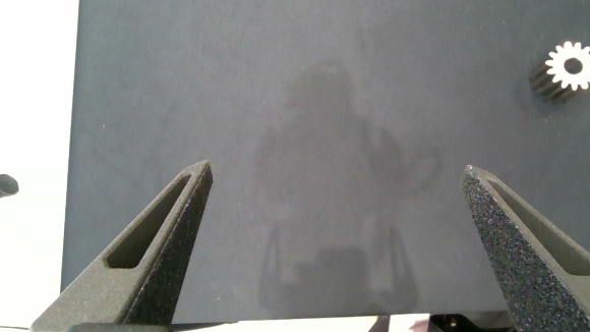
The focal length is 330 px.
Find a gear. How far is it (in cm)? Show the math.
Location: (568, 71)
Edges: (550, 59), (585, 89)
Apparent size = sqrt((585 - 550)^2 + (89 - 59)^2) = 46 px
Real size: about 3.7 cm
Distance from the camera = focal length * real size / apparent size = 330 * 3.7 / 46 = 26.5 cm
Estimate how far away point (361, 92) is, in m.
0.306
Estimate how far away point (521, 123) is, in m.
0.289
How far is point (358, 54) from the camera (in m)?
0.311
